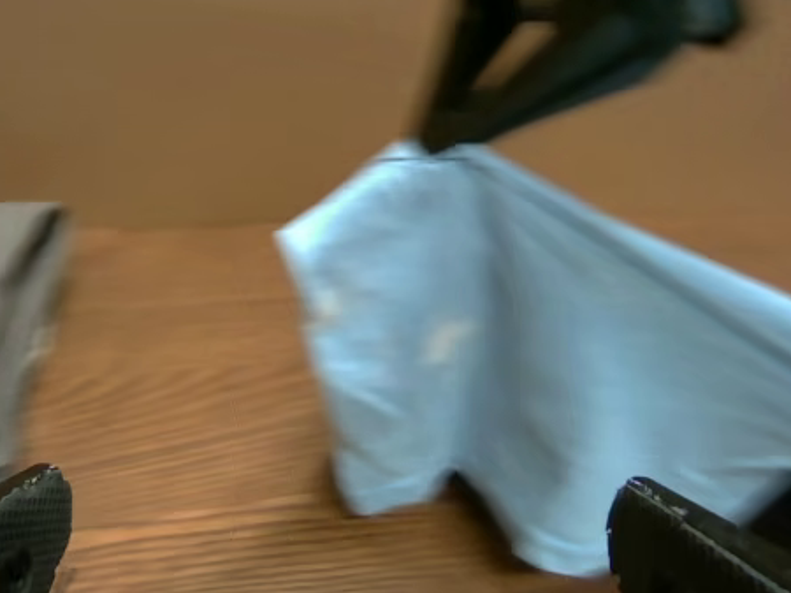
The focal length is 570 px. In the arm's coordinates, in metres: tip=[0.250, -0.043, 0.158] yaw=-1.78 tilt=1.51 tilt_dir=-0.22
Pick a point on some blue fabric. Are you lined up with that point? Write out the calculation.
Blue fabric: at (551, 358)
Going straight down, the gripper lands: below the image
Offset right in the image ≈ 0.082 m
Offset up in the image ≈ 0.108 m
Image right, in the arm's axes = (cos(yaw), sin(yaw)) = (cos(-1.78), sin(-1.78)) = (-0.208, -0.978)
Image up, in the arm's axes = (-sin(yaw), cos(yaw)) = (0.978, -0.208)
Move = offset right × image right + offset up × image up = 0.082 × (-0.208, -0.978) + 0.108 × (0.978, -0.208) = (0.089, -0.103) m
New position = tip + move = (0.250, -0.043) + (0.089, -0.103) = (0.339, -0.146) m
Distance to move = √(0.089² + (-0.103)²) = 0.136 m
Lined up (within 0.02 m)? 0.136 ≥ 0.02, so no
